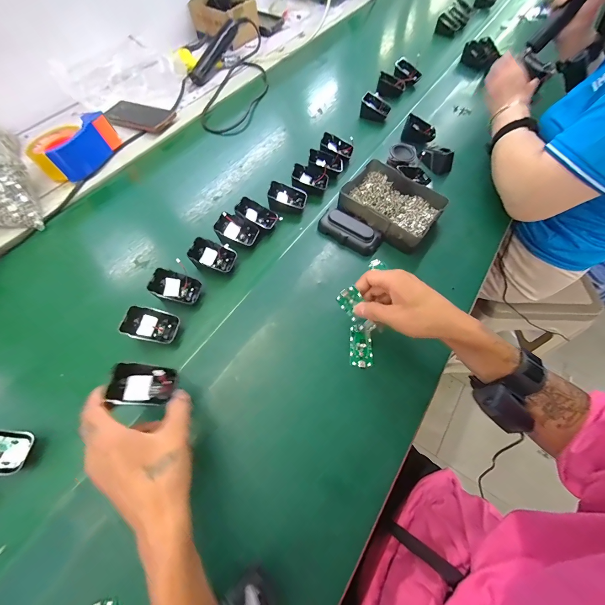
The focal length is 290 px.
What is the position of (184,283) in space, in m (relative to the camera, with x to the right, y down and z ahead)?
(-0.178, -0.029, 0.431)

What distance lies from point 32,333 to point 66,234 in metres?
0.191

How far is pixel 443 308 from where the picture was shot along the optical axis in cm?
31.9

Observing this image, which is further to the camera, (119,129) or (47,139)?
(119,129)

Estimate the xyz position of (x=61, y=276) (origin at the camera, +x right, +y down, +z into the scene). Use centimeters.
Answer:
(-46.3, -4.9, 54.7)

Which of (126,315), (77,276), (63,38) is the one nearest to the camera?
(126,315)

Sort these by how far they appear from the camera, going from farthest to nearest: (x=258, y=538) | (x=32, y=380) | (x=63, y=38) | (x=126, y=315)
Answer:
(x=63, y=38) → (x=32, y=380) → (x=126, y=315) → (x=258, y=538)

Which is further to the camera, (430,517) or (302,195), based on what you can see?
(302,195)

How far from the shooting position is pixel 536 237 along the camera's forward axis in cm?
58.5

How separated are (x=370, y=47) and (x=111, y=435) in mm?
1595

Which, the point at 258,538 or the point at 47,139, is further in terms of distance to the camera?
the point at 47,139

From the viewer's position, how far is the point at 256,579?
0.240 meters

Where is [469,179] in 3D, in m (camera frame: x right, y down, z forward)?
(0.406, -0.299, 0.697)

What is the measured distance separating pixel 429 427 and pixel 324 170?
91.0 cm

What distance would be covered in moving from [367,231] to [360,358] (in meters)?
0.210

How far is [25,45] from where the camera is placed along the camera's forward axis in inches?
29.40

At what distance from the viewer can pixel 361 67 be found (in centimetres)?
125.8

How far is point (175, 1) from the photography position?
87.1cm

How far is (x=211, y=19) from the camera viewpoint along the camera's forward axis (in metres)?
0.798

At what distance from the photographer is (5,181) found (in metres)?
0.478

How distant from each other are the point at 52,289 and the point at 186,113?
477mm

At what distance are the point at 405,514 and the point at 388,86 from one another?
91.0 cm

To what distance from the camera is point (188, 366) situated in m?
0.395
